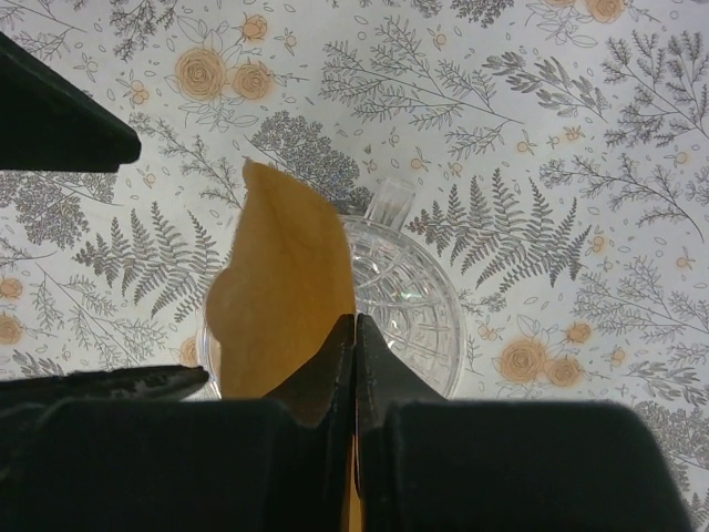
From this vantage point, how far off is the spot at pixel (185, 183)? 35.8 cm.
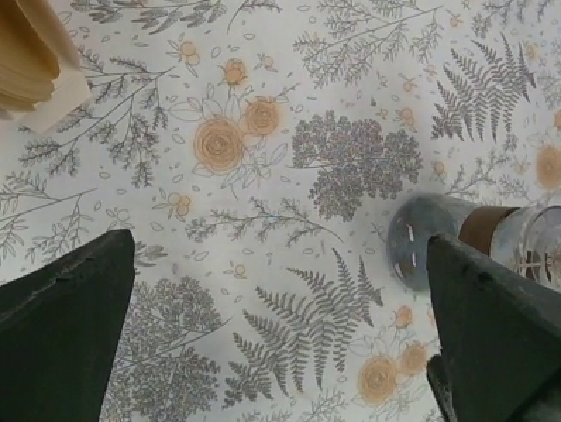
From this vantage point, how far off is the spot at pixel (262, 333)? 42.0 cm.
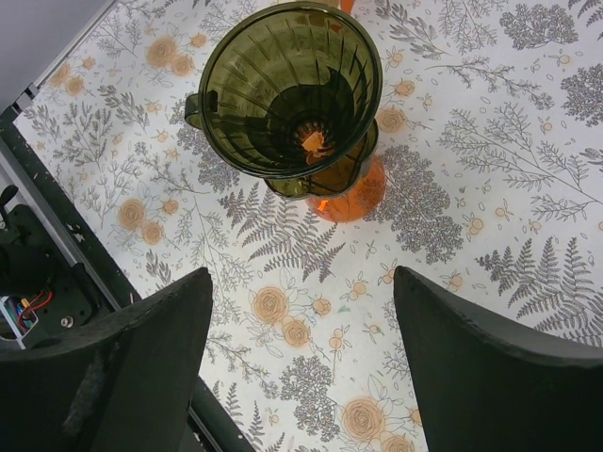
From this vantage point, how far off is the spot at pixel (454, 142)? 37.9 cm.
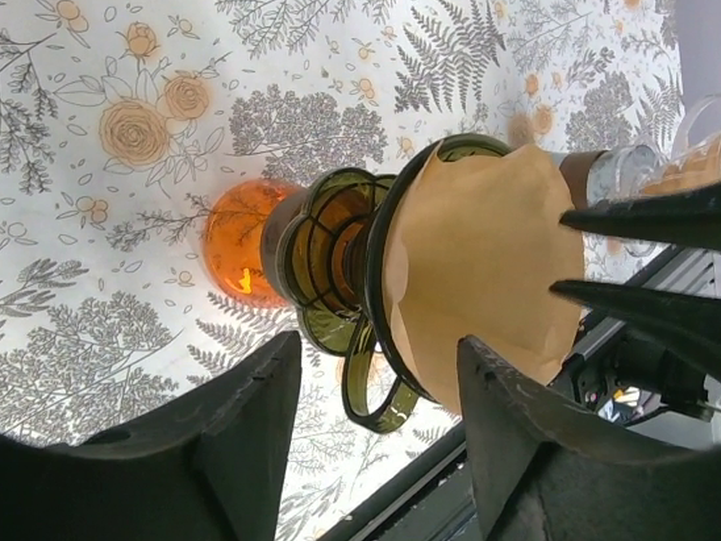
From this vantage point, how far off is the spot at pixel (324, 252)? 23.5 cm.
